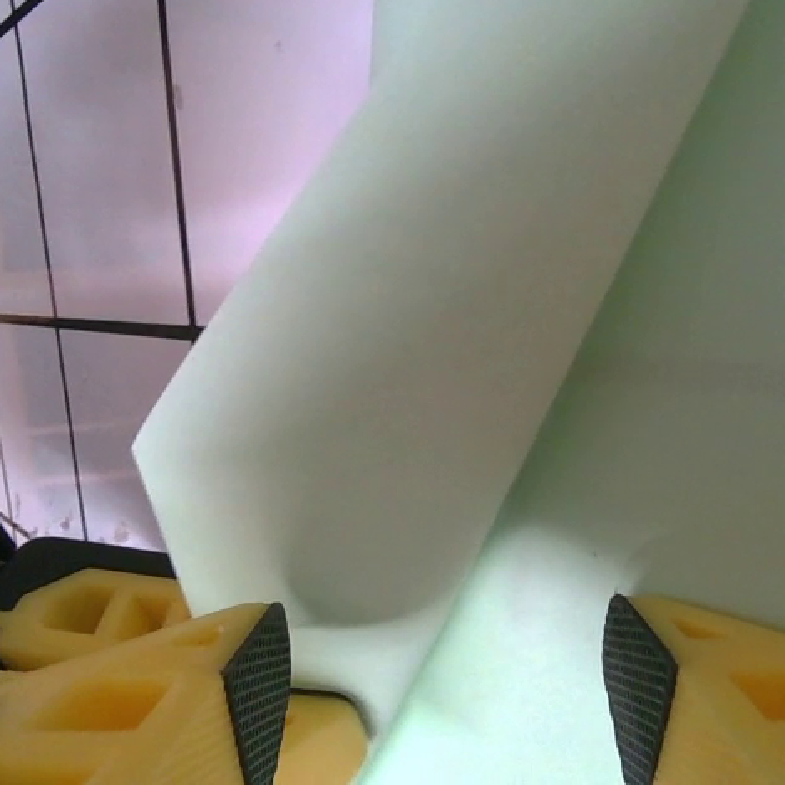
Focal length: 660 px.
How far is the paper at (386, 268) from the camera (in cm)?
9.5
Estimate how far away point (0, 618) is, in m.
0.117
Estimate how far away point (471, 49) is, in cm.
8.3
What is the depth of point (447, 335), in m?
0.088
